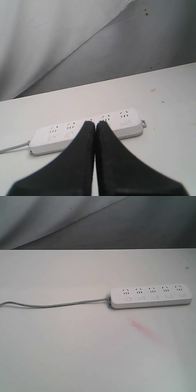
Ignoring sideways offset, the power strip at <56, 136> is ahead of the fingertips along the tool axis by 27.2 centimeters.
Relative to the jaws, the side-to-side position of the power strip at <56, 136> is 7.6 centimeters to the left.
